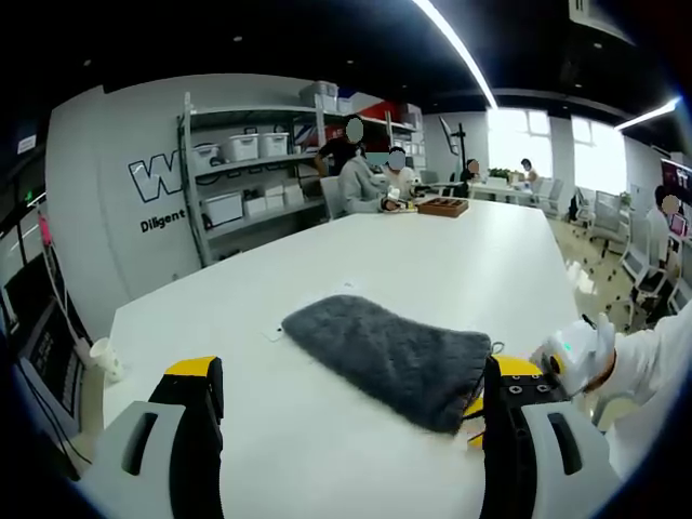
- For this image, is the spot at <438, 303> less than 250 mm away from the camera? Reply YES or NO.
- NO
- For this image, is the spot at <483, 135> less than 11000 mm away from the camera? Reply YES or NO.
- YES
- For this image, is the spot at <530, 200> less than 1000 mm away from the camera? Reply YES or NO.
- NO
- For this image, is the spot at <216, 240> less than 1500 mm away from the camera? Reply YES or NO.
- NO
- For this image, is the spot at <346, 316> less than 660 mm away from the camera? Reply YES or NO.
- YES
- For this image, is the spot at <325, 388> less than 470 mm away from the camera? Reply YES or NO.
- YES
